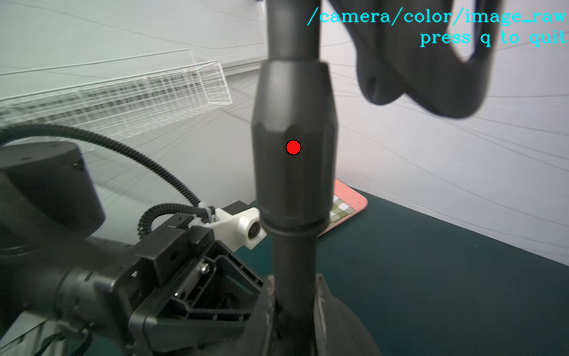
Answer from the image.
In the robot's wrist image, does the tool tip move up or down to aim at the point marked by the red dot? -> Up
